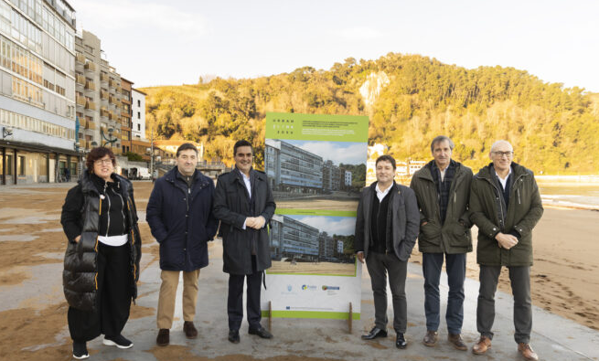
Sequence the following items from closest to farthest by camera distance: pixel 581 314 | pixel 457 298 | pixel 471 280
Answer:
pixel 457 298 < pixel 581 314 < pixel 471 280

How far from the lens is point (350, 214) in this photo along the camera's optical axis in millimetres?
4146

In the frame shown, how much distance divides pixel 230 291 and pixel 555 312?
4138mm

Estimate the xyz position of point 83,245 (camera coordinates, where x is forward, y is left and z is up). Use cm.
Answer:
(307, 168, -50)

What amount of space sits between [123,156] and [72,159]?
1964cm

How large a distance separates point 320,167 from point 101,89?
65.6m

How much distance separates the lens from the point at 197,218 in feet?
12.0

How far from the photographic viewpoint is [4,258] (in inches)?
265

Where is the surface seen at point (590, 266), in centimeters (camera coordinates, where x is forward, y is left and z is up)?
(890, -643, -190)

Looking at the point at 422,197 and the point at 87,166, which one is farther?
the point at 422,197

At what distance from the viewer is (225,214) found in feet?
11.7

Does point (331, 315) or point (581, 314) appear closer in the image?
point (331, 315)

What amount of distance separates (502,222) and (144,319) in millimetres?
3594

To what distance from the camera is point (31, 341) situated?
348 centimetres

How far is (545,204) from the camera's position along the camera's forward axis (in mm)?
31934

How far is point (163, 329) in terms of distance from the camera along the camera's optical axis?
352cm

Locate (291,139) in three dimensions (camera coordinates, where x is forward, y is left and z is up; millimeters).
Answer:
(4098, 85, 421)

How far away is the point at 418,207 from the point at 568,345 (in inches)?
71.9

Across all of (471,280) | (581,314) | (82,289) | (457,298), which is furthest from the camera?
(471,280)

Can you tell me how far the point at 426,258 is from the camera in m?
3.79

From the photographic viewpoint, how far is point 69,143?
45.0 m

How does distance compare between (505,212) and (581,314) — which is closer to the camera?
(505,212)

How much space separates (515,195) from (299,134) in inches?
81.4
